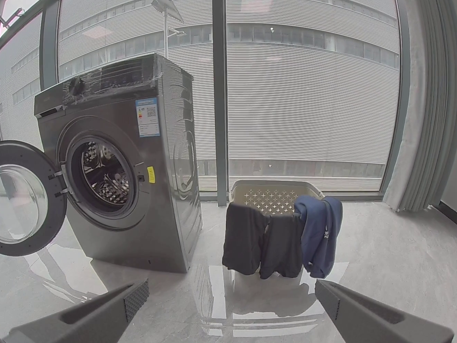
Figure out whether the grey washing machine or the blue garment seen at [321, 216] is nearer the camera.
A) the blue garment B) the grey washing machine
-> B
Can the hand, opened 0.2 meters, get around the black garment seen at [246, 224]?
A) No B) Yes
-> B
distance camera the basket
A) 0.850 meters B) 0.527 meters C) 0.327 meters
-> A
